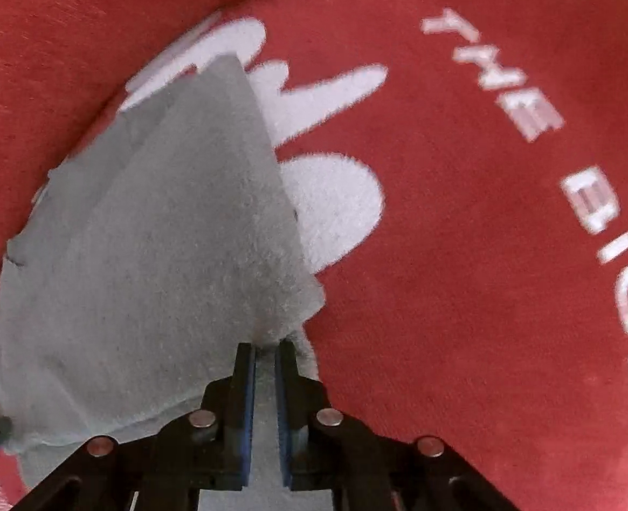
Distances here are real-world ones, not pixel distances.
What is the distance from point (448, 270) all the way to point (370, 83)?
0.323 ft

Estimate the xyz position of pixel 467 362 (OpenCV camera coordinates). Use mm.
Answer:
(63, 42, 119)

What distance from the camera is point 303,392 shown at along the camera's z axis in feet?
0.29

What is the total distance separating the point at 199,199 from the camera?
0.15 m

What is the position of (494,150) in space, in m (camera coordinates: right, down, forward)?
(0.084, -0.048, 0.131)

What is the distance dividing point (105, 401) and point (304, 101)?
20.4 cm

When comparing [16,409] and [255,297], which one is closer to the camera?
[255,297]

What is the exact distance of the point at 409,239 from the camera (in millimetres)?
134

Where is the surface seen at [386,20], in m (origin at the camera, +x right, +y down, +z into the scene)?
(0.049, -0.138, 0.157)

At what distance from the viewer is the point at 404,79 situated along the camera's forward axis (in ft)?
0.49

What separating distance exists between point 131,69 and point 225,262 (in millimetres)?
195

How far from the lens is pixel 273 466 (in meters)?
0.13

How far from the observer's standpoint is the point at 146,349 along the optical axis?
0.15m

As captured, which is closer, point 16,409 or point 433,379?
point 433,379

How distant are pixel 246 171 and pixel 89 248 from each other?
0.12 metres

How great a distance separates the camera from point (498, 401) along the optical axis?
0.11m

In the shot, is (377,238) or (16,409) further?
(16,409)

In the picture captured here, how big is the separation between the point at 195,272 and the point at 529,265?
0.479ft

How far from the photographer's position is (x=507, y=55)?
0.14 meters

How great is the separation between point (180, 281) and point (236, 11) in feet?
0.66

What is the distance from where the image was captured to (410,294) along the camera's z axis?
130 mm
